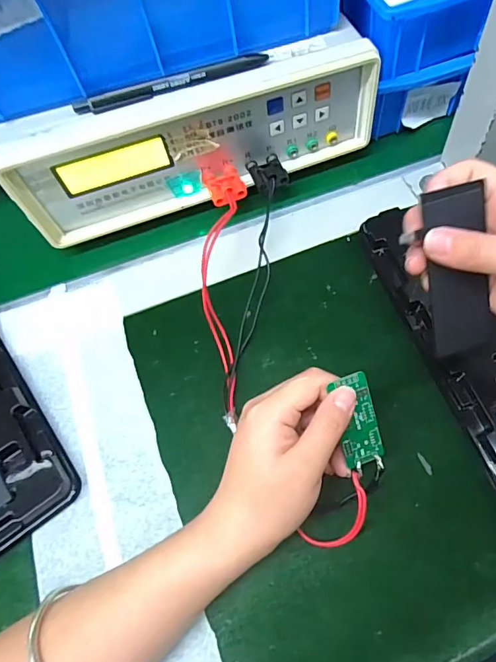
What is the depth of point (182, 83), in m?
0.317
